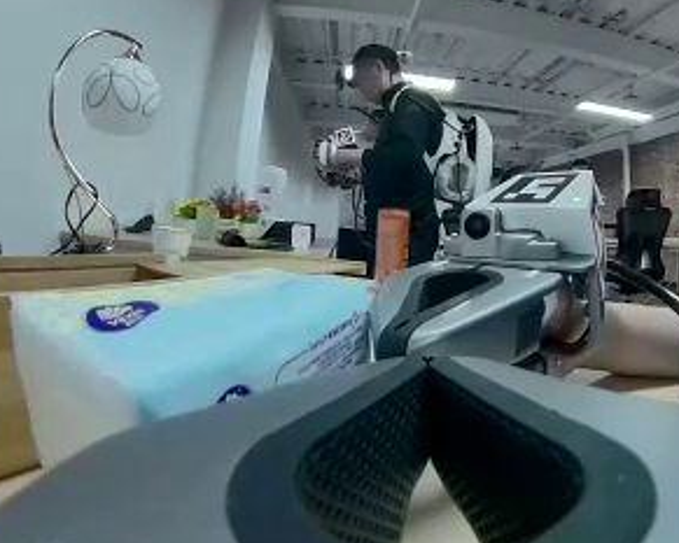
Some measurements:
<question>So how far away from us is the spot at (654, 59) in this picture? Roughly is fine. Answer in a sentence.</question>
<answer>That's 8ft.</answer>
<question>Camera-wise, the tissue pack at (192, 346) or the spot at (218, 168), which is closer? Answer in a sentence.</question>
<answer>That would be the tissue pack at (192, 346).</answer>
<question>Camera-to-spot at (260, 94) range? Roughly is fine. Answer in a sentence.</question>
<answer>It's roughly 9ft from the lens.</answer>
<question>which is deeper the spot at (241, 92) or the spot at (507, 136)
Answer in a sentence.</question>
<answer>It's the spot at (507, 136).</answer>
